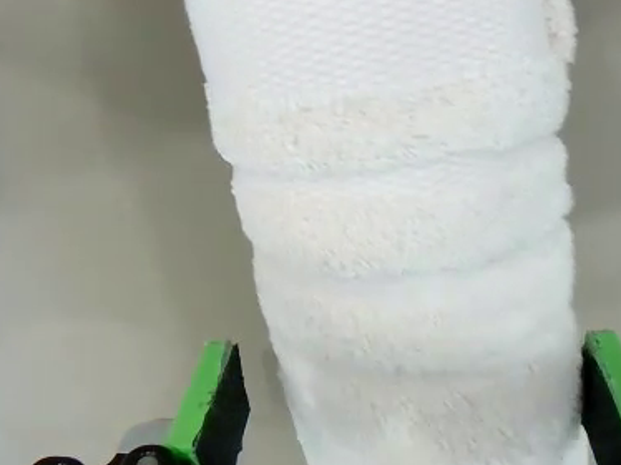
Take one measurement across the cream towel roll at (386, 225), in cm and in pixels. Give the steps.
Actual size ≈ 6.2 cm
Opposite edges: (243, 230), (567, 220)
Size in the image = √((567 - 243)² + (230 - 220)²) = 324 px
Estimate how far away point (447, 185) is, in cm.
10.0
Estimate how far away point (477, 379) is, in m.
0.11
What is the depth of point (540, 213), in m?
0.11
